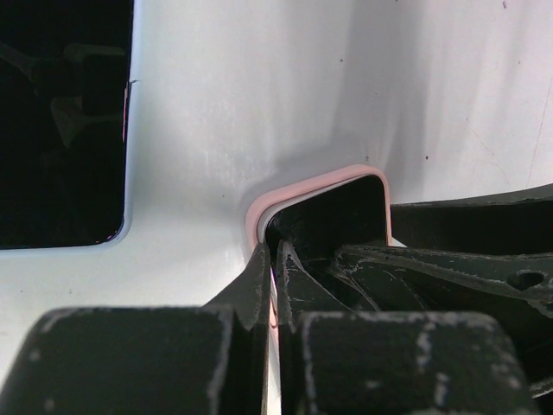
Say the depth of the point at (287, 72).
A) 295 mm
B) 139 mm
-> B)
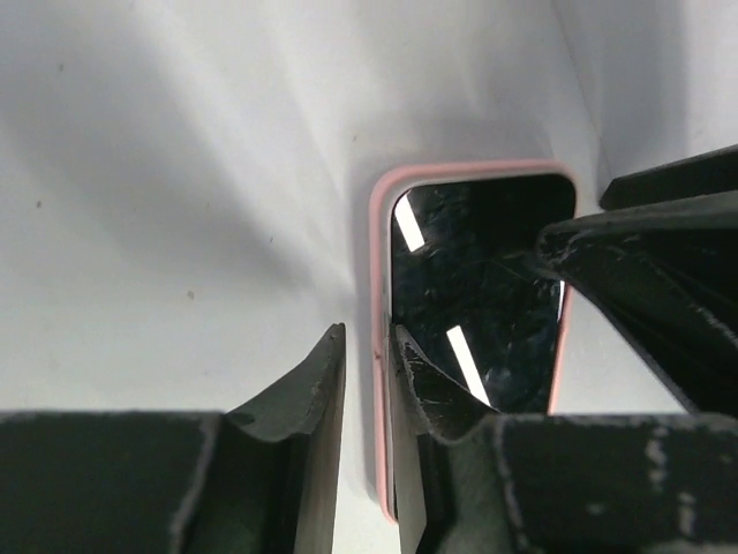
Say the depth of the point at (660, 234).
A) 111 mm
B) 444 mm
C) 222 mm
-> A)
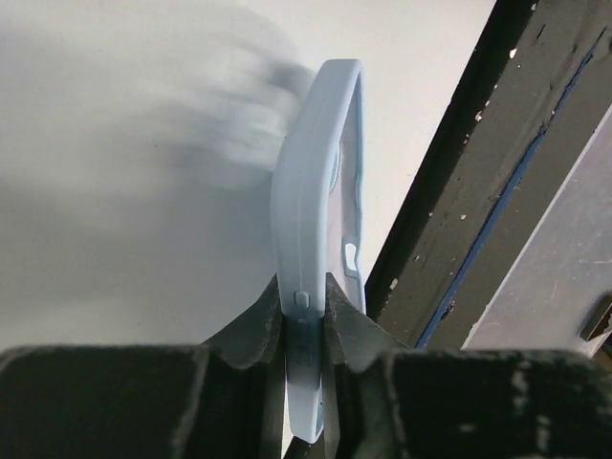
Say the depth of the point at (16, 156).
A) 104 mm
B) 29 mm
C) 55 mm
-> A)
